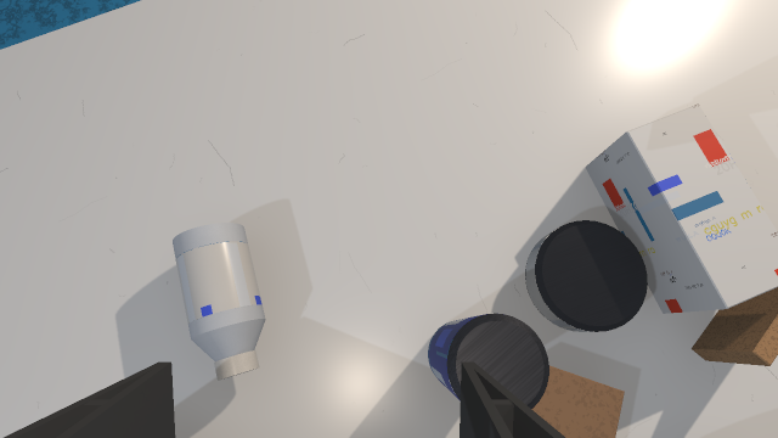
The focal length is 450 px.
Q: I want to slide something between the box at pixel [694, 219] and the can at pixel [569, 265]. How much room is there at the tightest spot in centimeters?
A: 1.0 centimeters
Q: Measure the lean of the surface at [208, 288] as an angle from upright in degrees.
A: 89 degrees
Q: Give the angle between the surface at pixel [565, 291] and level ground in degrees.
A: 0 degrees
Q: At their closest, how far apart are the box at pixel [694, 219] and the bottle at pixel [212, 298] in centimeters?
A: 29.2 centimeters
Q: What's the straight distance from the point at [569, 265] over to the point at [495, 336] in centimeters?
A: 13.8 centimeters
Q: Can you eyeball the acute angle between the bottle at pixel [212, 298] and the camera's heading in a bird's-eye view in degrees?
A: 16 degrees
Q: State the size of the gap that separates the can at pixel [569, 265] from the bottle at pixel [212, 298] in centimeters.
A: 20.8 centimeters
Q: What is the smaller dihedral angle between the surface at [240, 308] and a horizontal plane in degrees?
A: 40 degrees
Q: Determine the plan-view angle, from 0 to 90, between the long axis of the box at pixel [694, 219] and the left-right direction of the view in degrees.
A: 68 degrees
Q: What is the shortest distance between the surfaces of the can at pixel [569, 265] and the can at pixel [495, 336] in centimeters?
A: 4.5 centimeters
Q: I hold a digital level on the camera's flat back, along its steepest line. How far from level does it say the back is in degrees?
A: 14 degrees
